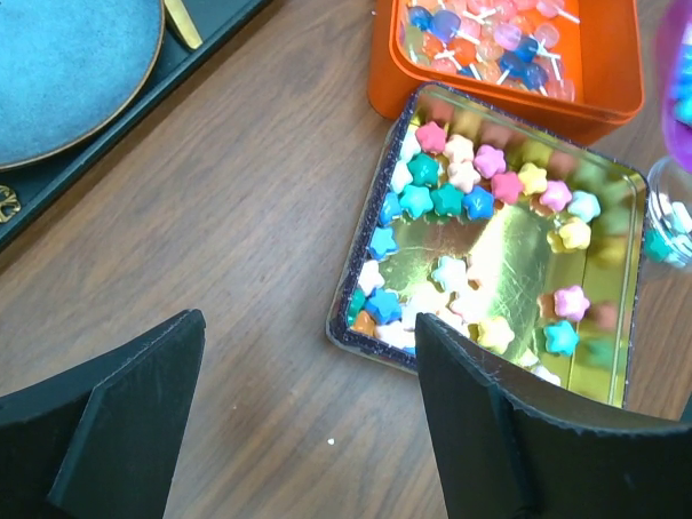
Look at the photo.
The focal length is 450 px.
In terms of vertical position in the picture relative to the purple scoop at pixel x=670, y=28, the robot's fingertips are further down.
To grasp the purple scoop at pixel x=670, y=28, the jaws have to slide right.
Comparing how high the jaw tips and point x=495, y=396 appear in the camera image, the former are higher.
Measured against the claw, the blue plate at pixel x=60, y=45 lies left.
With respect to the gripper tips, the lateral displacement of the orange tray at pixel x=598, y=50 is 0.224 meters to the right.
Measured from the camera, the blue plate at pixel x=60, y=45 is 0.283 meters away.
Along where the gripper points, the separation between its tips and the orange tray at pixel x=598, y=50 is 0.274 meters.
